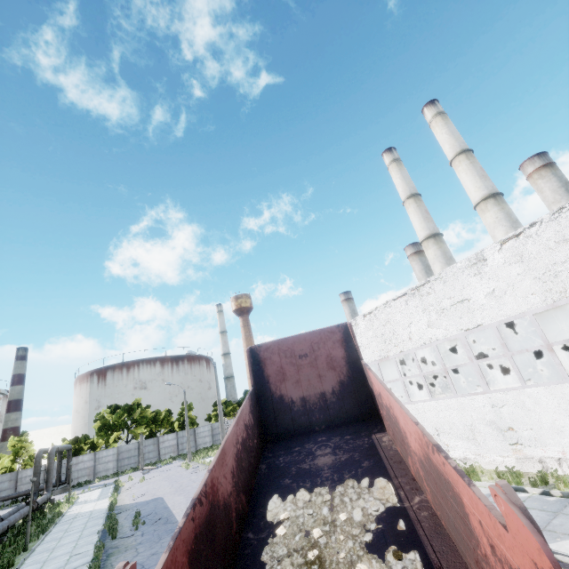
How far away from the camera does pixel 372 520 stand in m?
4.16

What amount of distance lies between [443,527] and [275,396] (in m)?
4.66

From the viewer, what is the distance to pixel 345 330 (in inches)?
326

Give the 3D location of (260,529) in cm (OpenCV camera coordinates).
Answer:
(-38, 393, 457)

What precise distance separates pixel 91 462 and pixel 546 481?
175ft

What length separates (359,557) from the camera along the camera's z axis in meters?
3.65

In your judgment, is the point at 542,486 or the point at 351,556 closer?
the point at 351,556

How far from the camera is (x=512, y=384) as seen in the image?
52.9 feet

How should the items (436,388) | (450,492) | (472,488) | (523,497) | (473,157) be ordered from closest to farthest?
(472,488) → (450,492) → (523,497) → (436,388) → (473,157)

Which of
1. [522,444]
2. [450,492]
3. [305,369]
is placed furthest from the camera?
[522,444]

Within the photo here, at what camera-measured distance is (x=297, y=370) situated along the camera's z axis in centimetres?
801

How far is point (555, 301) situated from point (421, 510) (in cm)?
931

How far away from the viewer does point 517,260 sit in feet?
34.3

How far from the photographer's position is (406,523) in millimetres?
4008

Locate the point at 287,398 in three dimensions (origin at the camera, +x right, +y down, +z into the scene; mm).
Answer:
(85, 3104, 7730)

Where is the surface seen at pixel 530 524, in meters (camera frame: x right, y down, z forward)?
(1.57, 1.53, 1.81)

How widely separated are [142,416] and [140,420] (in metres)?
1.09

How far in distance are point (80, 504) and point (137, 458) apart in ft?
71.1

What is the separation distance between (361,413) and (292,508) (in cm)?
315

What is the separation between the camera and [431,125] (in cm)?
3400

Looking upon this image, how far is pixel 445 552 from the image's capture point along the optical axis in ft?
11.4

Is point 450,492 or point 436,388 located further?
point 436,388

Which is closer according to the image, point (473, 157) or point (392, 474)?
point (392, 474)
